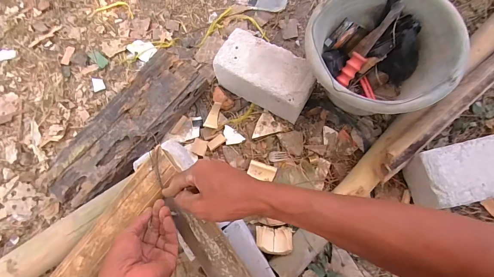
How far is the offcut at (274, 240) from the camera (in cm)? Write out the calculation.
Edge pixels: (255, 240), (292, 240)
Physical size ≈ 6.9 cm
Size in the image = 292 - 255 = 37 px
Focal length ≈ 280 px
Distance from the camera = focal length × physical size / size in the image = 280 × 6.9 / 37 = 52.2 cm
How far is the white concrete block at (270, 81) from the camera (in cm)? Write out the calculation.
Edge pixels: (218, 50), (309, 96)
Physical size ≈ 21.8 cm
Size in the image = √((309 - 218)² + (96 - 50)²) = 102 px
Distance from the camera = focal length × physical size / size in the image = 280 × 21.8 / 102 = 59.8 cm
